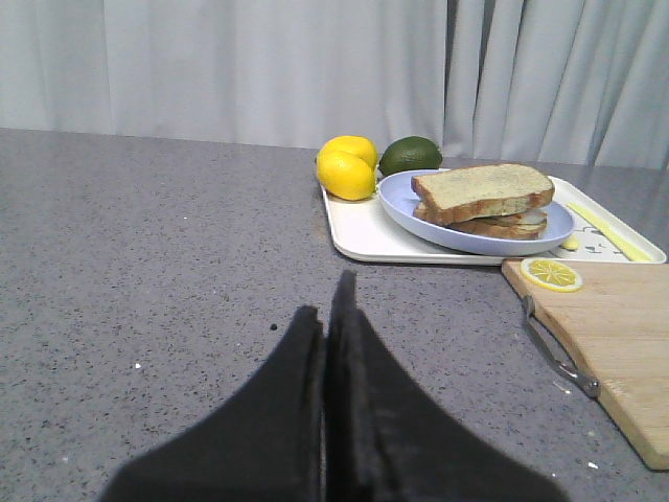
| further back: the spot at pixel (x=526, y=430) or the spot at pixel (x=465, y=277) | the spot at pixel (x=465, y=277) |
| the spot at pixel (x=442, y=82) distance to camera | 798 millimetres |
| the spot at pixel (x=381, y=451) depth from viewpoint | 66 millimetres |
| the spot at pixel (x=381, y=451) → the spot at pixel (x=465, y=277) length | 467 millimetres |
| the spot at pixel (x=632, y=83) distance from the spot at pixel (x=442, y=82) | 323 millimetres |
